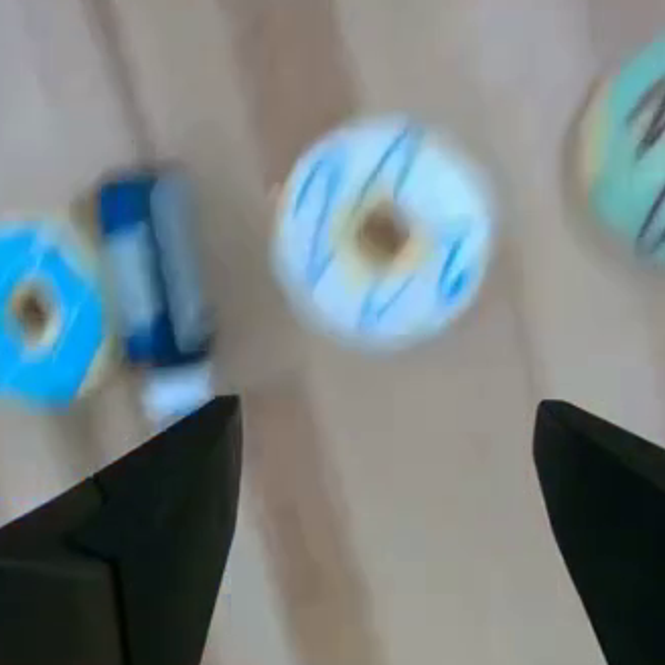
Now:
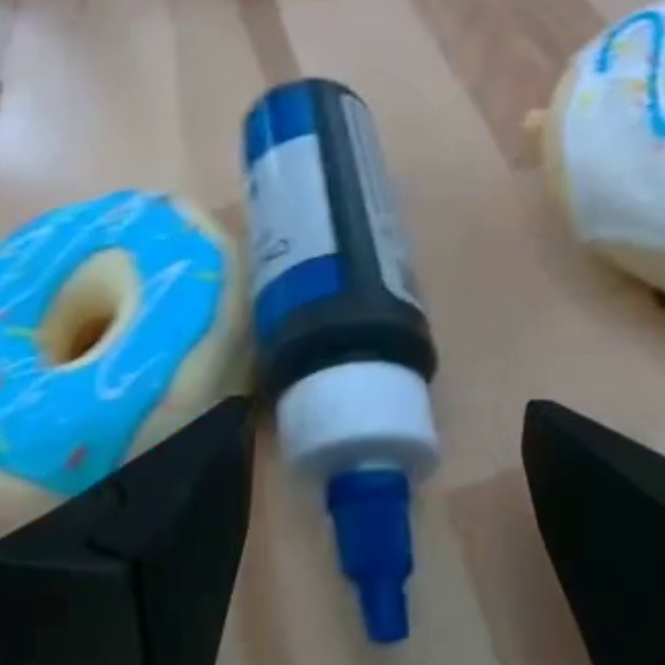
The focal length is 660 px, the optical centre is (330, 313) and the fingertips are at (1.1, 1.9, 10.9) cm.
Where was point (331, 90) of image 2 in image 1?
[152, 184]
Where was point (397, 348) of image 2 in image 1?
[193, 357]
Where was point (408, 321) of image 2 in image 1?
[198, 348]
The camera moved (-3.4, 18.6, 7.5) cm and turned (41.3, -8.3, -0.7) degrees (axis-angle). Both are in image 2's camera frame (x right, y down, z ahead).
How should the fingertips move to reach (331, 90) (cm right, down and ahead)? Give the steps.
Same point in image 1: (152, 184)
Lens distortion: small
Corrected for the turn = (152, 184) rotated by (-41.3, 8.3, 0.7) degrees = (237, 693)
Shift in y = 693 − 90 = 603 px
Pixels from centre = 693 − 313 = 380 px
Depth = (focal length × move down − pixels from centre × move ahead) ÷ shift = (660 × 18.6 − 380 × 7.5) ÷ 603 = (12276 − 2850) ÷ 603 = 9426 ÷ 603 = 15.6 cm
Right of the camera = (x − centre x) × depth ÷ focal length = (331 − 330) × 15.6 ÷ 660 = 0.0 cm
Down from the camera = (y − centre y) × depth ÷ focal length = (90 − 313) × 15.6 ÷ 660 = -5.3 cm
Offset = (right, down, depth) − fingertips = (0.0, -5.3, 15.6) − (1.1, 1.9, 10.9) = (-1.1, -7.2, 4.7) cm
Between the fingers? no
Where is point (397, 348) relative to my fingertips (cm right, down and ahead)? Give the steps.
Same point in image 1: (193, 357)
Lens distortion: small
Corrected for the turn = (193, 357) rotated by (-41.3, 8.3, 0.7) degrees = (256, 964)
Shift in y = 964 − 348 = 616 px
Pixels from centre = 964 − 313 = 651 px
Depth = (focal length × move down − pixels from centre × move ahead) ÷ shift = (660 × 18.6 − 651 × 7.5) ÷ 616 = (12276 − 4882.5) ÷ 616 = 7393.5 ÷ 616 = 12.0 cm
Right of the camera = (x − centre x) × depth ÷ focal length = (397 − 330) × 12.0 ÷ 660 = 1.2 cm
Down from the camera = (y − centre y) × depth ÷ focal length = (348 − 313) × 12.0 ÷ 660 = 0.6 cm
Offset = (right, down, depth) − fingertips = (1.2, 0.6, 12.0) − (1.1, 1.9, 10.9) = (0.1, -1.3, 1.1) cm
Between the fingers? maybe
